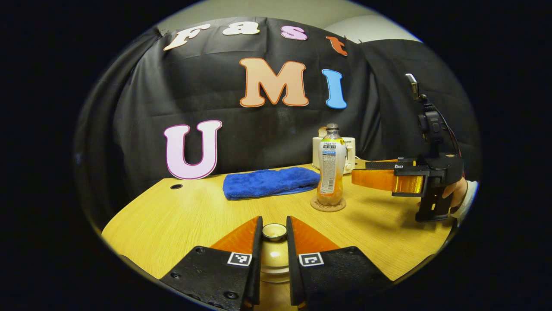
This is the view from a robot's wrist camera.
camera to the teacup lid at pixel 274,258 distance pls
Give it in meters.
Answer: 0.133 m
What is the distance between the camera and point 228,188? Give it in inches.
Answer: 14.4 in
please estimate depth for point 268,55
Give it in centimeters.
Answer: 57.3 cm
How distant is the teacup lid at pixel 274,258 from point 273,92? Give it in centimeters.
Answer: 69.5 cm
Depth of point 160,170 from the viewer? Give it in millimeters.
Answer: 490 mm
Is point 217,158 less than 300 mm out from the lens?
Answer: no
